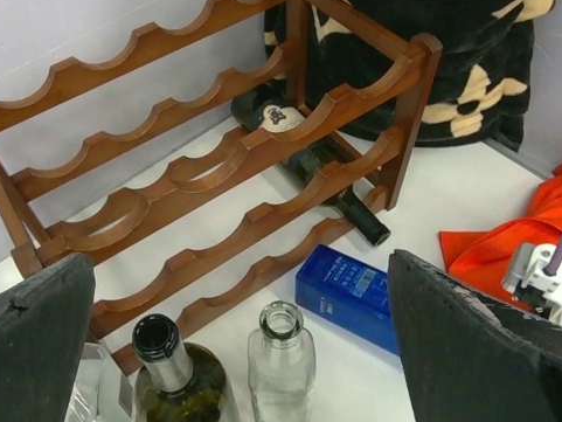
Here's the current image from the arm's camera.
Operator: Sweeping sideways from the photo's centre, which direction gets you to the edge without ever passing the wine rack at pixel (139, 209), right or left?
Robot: right
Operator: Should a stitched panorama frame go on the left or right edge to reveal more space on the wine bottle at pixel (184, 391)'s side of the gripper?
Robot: left
